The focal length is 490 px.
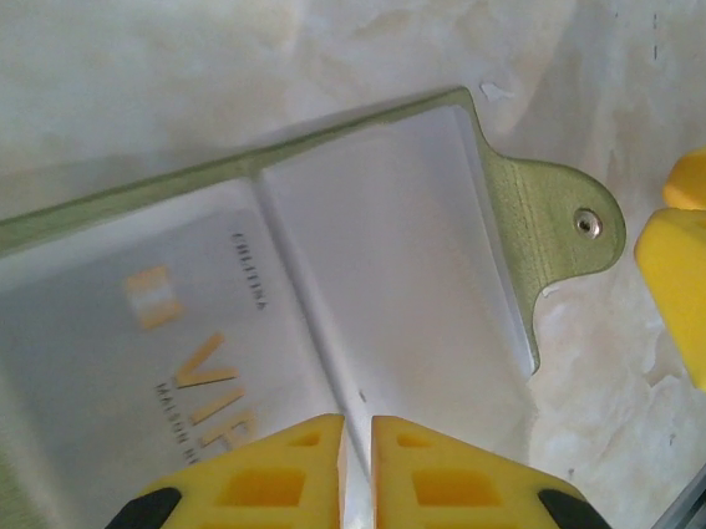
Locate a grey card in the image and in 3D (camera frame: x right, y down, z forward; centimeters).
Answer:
(153, 369), at (-4.1, 2.2, 10.2)

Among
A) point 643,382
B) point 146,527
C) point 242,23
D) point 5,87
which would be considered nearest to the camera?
point 146,527

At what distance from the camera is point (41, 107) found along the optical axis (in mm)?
100

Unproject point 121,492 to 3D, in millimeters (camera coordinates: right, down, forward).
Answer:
(-47, 46, 99)

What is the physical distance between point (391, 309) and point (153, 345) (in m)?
0.061

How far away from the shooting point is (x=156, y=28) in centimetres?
11.1

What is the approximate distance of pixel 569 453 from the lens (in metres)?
0.197

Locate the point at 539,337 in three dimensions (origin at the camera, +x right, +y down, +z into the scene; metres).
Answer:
(0.071, 0.028, 0.185)

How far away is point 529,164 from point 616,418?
5.01 inches

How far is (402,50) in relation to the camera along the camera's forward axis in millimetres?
148

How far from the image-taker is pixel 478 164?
0.155m

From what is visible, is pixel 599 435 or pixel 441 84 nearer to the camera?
pixel 441 84

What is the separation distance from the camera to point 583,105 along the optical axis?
0.196 meters

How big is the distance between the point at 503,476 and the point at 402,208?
82 millimetres

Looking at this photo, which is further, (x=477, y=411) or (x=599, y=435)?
(x=599, y=435)

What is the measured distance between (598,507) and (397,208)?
6.68 inches

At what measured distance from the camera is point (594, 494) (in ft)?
0.681

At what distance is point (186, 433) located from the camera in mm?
104
